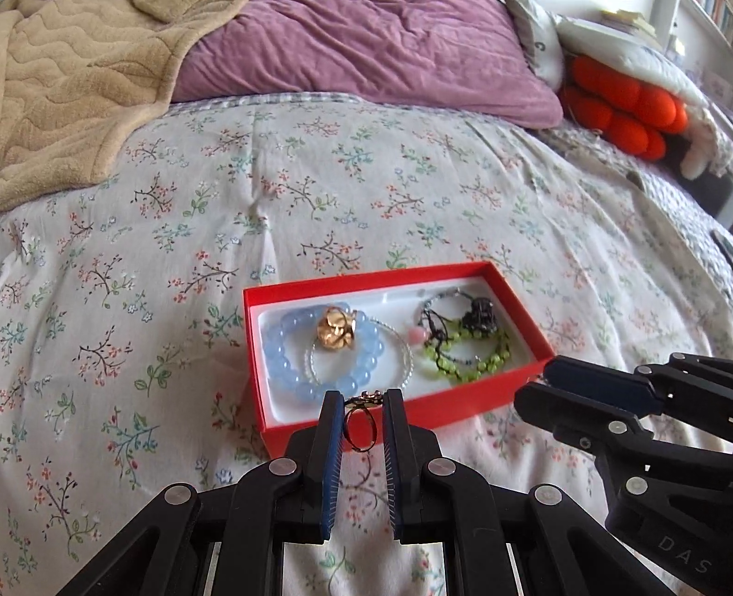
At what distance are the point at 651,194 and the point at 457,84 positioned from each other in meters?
0.416

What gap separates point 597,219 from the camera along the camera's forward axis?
15.87 inches

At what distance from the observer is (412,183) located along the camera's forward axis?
38.0 cm

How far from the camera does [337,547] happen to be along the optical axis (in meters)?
0.154

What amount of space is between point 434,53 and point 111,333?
686 millimetres

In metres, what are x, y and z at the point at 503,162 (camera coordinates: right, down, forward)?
(0.191, -0.190, 0.423)

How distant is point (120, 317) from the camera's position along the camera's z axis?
0.225 metres

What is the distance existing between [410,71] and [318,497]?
2.182 feet

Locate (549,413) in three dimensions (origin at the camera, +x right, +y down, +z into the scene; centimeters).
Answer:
(7.2, 4.5, 11.5)

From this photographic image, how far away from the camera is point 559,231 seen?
37.3 centimetres

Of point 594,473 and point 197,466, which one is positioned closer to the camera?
point 197,466

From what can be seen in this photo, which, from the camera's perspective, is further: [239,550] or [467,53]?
[467,53]

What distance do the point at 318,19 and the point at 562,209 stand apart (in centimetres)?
54.1

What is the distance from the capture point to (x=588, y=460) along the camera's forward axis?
19.5 cm

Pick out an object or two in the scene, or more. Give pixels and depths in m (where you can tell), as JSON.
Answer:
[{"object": "red jewelry box", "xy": [464, 403], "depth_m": 0.191}, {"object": "blue bead bracelet", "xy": [293, 362]}, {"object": "orange cushion", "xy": [622, 107], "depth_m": 0.578}, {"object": "black clip", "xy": [481, 315], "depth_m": 0.219}, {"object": "green bead bracelet", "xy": [478, 362]}, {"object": "gold flower ring", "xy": [337, 328]}]

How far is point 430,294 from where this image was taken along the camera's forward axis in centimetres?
24.1

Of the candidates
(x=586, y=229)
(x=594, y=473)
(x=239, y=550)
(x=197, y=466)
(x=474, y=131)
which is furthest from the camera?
(x=474, y=131)

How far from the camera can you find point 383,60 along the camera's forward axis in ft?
1.693
